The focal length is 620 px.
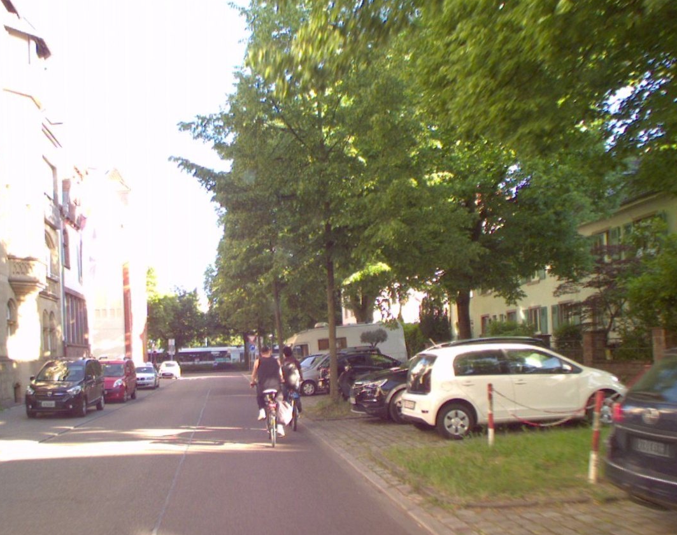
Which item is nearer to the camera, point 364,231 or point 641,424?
point 641,424

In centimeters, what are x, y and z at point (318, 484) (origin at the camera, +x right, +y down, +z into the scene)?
(-28, 254, 718)

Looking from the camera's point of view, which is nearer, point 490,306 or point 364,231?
point 364,231

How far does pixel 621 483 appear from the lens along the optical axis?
188 inches

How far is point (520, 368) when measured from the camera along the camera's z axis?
1083 centimetres

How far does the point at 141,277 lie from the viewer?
57.2m

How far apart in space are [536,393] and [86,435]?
8.65 m

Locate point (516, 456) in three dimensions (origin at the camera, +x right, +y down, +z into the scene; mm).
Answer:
(2035, 2248, 7674)

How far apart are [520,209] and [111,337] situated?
3676cm

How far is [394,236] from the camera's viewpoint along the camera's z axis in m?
13.3

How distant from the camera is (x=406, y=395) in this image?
36.1 feet

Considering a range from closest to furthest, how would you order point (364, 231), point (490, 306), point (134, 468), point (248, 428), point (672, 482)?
point (672, 482) → point (134, 468) → point (248, 428) → point (364, 231) → point (490, 306)

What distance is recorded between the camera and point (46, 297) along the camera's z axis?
83.2 feet

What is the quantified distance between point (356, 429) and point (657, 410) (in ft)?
25.2

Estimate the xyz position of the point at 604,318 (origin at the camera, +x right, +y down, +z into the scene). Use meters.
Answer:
(9.11, 1.97, 24.33)

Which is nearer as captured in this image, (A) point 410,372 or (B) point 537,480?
(B) point 537,480

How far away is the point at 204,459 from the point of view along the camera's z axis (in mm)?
8751

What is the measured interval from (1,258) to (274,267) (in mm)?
11198

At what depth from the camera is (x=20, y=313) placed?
2127 centimetres

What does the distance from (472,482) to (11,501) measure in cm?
505

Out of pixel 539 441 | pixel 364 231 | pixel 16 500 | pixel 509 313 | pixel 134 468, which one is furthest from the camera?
pixel 509 313

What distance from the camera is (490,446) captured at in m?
8.46

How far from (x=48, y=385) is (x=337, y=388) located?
27.3 ft
